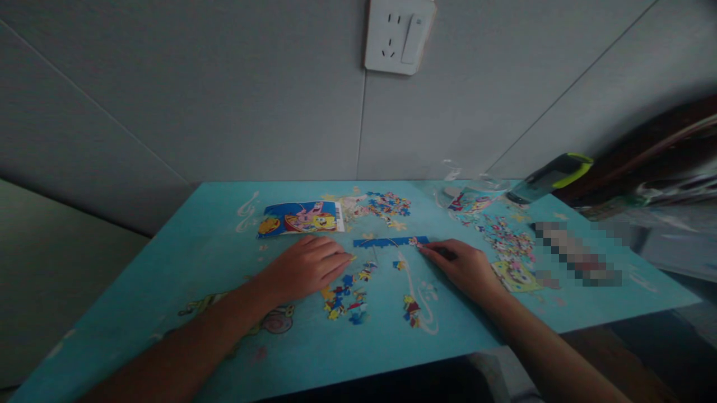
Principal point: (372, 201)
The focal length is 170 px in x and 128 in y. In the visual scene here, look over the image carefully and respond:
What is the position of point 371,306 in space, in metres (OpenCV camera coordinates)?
(-0.001, 0.204, 0.255)

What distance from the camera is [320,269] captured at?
0.23m

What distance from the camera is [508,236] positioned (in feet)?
1.27

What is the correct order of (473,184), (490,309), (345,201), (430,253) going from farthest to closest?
(345,201) → (473,184) → (430,253) → (490,309)

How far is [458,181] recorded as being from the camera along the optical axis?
0.46m

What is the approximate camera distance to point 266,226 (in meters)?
0.33

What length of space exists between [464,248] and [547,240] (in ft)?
1.00

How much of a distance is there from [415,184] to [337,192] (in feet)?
0.73

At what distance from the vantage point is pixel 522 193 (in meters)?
0.52

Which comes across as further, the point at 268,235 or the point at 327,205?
the point at 327,205

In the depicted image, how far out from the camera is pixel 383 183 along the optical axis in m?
0.49

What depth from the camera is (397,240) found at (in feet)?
1.14

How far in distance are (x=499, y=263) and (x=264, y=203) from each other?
513mm

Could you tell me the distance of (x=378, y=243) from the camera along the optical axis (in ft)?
1.11

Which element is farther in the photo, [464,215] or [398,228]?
[464,215]

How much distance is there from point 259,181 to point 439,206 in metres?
0.47

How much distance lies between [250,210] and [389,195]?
31.9cm

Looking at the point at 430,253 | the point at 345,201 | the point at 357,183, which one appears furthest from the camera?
the point at 357,183

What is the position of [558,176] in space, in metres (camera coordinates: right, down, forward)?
(0.415, -0.076, 0.385)

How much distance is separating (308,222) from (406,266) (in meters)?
0.21

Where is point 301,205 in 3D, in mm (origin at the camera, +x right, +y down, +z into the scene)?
(-154, 10, 381)

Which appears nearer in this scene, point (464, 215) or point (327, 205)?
point (327, 205)

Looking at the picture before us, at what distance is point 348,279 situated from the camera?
28.3 cm
